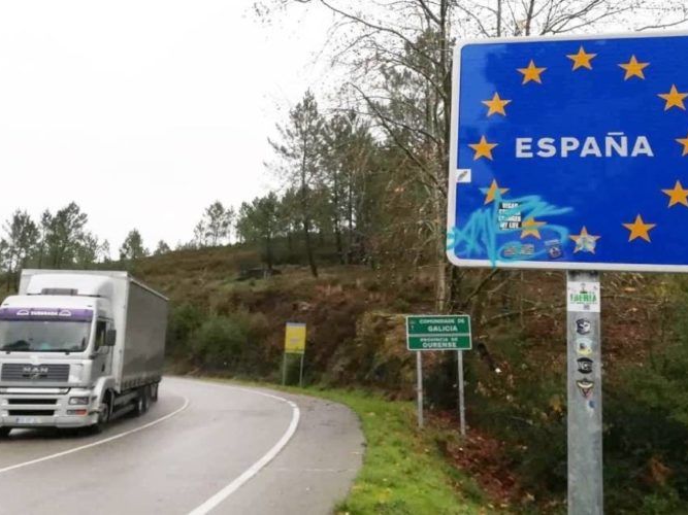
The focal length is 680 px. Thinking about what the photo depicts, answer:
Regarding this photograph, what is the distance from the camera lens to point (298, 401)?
94.0 ft

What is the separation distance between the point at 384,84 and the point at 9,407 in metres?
11.6

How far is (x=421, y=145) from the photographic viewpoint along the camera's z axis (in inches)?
748

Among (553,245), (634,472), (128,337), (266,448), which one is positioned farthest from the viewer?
(128,337)

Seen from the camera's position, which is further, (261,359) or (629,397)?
(261,359)

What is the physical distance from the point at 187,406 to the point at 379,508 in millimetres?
17592

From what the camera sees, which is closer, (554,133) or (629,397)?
(554,133)

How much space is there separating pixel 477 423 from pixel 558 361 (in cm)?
376

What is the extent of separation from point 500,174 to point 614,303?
16.8m

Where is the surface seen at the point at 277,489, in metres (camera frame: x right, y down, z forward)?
(-0.95, 3.34, 9.79)

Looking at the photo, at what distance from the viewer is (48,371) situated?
15171mm

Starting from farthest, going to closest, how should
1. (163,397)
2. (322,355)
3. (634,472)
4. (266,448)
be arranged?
1. (322,355)
2. (163,397)
3. (266,448)
4. (634,472)

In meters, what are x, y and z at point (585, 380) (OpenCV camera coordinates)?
(0.92, 0.47, 2.59)

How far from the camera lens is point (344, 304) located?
46351mm

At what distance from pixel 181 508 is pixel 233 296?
51402mm

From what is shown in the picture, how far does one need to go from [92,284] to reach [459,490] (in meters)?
10.5

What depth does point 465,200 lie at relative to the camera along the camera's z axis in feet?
9.42

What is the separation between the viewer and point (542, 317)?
68.9 feet

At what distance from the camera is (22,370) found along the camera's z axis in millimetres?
15158

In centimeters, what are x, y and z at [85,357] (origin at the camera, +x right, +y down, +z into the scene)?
(-580, 225, 1535)

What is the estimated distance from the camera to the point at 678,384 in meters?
10.7

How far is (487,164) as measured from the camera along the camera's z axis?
2.89 m

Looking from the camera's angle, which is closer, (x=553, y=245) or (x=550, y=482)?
(x=553, y=245)
